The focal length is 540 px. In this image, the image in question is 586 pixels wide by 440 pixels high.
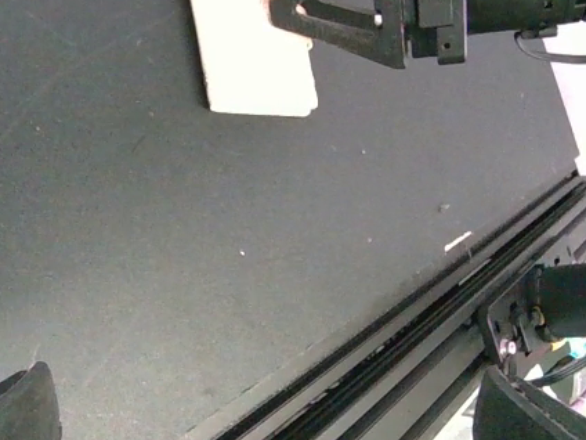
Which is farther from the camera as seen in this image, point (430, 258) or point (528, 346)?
point (528, 346)

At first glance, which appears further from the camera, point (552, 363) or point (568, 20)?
point (552, 363)

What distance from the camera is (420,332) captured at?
1.267 feet

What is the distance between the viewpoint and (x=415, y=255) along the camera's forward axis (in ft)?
1.280

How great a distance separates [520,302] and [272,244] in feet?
0.863

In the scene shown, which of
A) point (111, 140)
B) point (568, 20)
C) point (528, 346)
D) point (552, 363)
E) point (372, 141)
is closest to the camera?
point (111, 140)

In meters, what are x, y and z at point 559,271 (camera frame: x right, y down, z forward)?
(0.225, 0.044, 0.471)

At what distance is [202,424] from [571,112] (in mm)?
662

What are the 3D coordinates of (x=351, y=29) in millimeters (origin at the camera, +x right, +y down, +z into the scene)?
(30, -97, 278)

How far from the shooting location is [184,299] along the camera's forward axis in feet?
0.833

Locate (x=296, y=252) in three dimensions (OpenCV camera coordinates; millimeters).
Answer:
(2, 18, 310)

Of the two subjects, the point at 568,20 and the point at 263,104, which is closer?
the point at 568,20

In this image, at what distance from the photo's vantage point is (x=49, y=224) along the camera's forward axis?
0.708ft

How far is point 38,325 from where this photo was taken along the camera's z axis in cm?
20.6

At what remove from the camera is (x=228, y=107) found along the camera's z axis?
0.289 meters

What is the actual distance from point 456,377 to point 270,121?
0.230m

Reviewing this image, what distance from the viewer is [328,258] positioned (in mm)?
328

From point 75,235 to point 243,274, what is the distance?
0.296ft

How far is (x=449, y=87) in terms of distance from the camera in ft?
1.536

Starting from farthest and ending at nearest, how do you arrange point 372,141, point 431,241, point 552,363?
point 552,363
point 431,241
point 372,141

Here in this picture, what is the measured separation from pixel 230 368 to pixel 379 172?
0.179 m

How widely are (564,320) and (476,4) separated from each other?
0.299 metres

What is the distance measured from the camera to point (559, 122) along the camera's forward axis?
631 mm
